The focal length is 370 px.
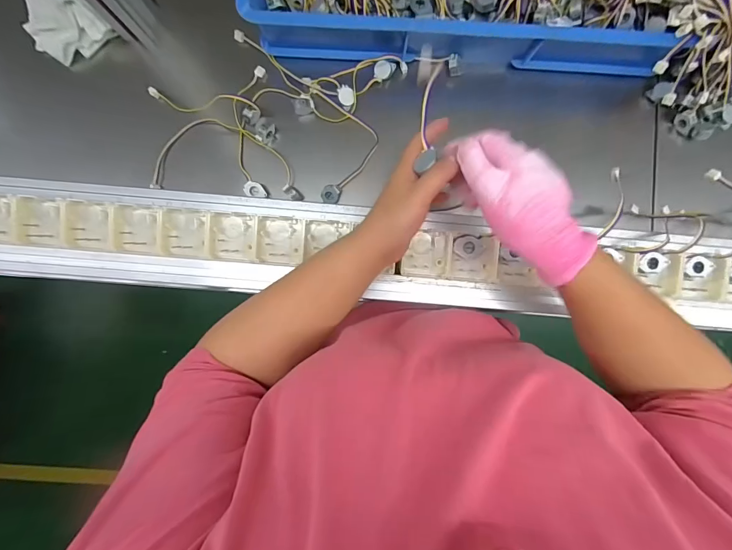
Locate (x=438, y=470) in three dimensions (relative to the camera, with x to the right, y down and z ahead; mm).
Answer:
(40, 106, 204)

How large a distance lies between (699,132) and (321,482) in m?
0.682

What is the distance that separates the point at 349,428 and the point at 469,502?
0.243 ft

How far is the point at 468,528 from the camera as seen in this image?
0.185 m

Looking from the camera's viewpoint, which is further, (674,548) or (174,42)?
(174,42)

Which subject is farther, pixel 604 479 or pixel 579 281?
pixel 579 281

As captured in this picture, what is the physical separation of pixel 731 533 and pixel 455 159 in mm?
265

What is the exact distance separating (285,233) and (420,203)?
0.167 meters

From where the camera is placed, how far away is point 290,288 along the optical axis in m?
0.323

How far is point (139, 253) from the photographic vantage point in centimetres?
40.2

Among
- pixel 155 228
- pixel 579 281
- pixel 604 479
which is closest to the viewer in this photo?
pixel 604 479

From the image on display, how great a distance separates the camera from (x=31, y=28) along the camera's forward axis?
0.521 m

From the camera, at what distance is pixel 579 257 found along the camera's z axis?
0.274 m

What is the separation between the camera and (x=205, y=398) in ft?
0.892

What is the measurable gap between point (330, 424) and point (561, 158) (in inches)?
25.25

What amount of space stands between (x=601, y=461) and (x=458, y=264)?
0.230 metres

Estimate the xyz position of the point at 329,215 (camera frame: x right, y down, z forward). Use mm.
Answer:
(-41, -68, 413)

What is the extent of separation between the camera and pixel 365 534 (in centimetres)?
17.8

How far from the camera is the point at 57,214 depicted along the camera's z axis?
0.390 metres

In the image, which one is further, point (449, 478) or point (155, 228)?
point (155, 228)

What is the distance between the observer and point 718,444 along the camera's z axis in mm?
222

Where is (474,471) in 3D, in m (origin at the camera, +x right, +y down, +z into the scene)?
(0.060, 0.108, 0.206)

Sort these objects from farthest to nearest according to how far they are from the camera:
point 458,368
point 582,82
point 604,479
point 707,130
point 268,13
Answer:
point 582,82, point 707,130, point 268,13, point 458,368, point 604,479
